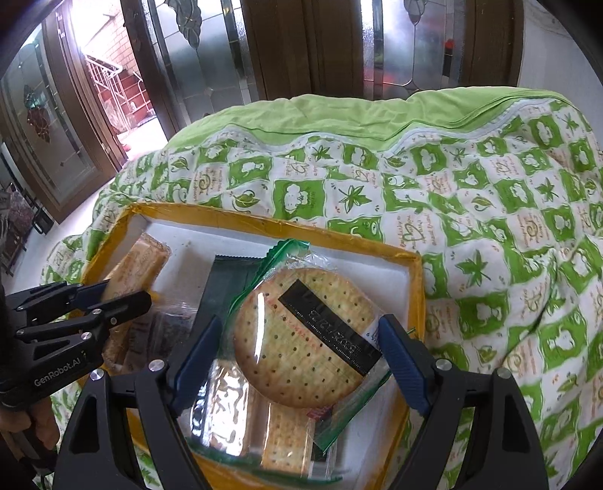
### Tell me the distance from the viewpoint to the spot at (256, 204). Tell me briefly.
Looks like 0.190m.

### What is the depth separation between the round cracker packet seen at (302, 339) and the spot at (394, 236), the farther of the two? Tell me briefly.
Roughly 0.060m.

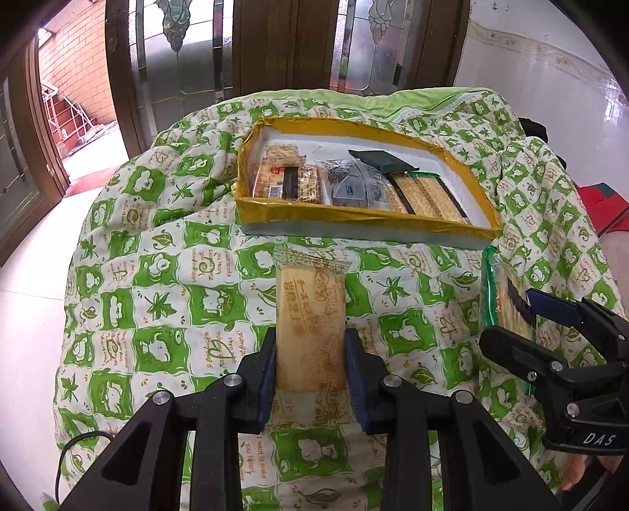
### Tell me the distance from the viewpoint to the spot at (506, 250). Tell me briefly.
Looks like 0.243m.

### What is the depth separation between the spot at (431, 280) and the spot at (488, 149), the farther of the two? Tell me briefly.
Roughly 0.143m.

